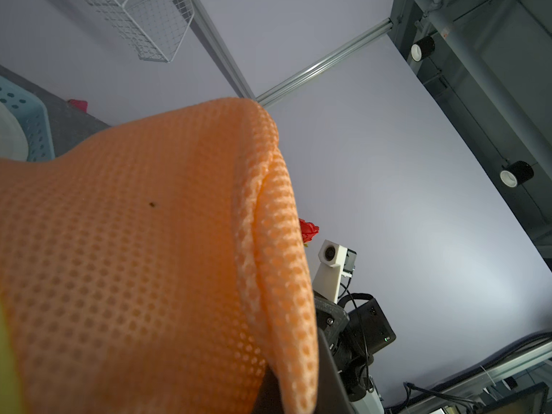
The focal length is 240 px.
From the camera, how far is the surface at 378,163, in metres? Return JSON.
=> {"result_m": 0.775}
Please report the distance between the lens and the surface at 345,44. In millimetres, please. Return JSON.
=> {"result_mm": 832}
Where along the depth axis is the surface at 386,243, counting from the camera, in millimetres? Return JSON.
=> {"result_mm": 734}
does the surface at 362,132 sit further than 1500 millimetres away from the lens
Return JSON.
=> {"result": false}
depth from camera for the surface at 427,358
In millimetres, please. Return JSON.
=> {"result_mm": 660}
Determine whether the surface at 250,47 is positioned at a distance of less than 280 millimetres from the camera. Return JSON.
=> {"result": false}
